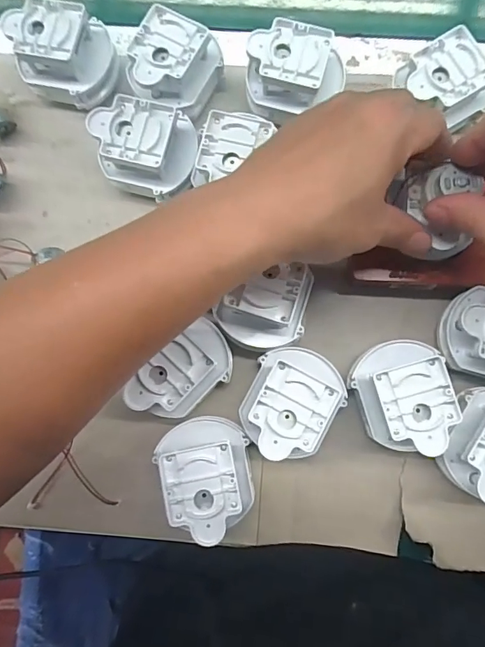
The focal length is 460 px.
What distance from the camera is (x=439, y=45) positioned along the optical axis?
11.80 inches

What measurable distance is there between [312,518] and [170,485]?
0.109m

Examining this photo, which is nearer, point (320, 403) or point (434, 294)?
point (320, 403)

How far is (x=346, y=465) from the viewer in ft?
1.064

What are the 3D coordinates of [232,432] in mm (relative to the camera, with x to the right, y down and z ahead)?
(-6, 71, 296)

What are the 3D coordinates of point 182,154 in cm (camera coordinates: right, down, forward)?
(-4.3, -12.0, 32.4)

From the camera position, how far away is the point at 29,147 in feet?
1.176

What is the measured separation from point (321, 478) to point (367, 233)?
0.183 meters

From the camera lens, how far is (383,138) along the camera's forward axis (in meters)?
0.209

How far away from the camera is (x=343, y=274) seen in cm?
32.9

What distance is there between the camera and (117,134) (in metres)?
0.305

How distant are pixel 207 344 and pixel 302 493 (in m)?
0.127

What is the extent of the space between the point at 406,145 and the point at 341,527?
249 millimetres

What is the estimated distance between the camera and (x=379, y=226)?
23.1 centimetres

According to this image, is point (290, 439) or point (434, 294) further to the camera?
point (434, 294)

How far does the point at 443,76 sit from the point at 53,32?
0.879 ft

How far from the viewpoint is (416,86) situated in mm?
298

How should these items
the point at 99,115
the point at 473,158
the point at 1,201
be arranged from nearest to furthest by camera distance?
the point at 473,158 < the point at 99,115 < the point at 1,201

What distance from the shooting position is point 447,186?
25.5 centimetres

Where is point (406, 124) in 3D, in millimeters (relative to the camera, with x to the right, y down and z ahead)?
(78, -94, 214)

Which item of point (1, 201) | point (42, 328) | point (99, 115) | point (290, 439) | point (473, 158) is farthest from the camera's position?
point (1, 201)

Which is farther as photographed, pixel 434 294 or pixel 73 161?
pixel 73 161

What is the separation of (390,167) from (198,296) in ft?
0.365
